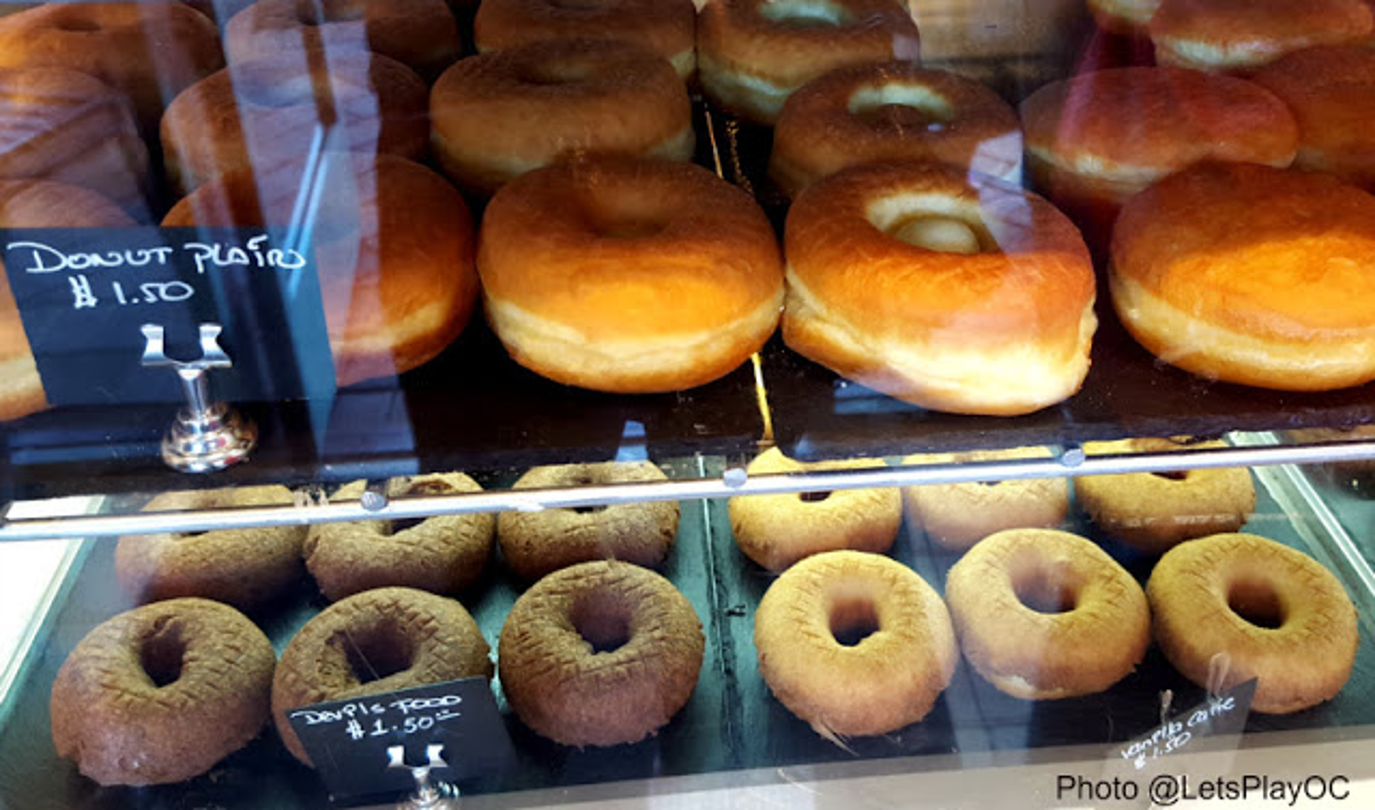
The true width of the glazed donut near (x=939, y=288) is 3.9 in.
